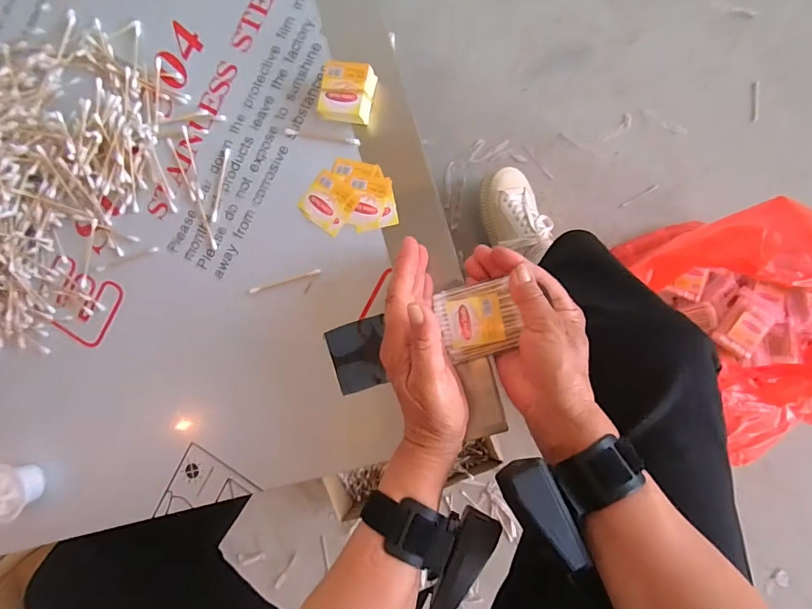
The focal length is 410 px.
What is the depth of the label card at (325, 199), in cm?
37.7
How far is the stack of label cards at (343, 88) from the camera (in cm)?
36.7
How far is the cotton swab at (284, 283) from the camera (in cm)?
38.1
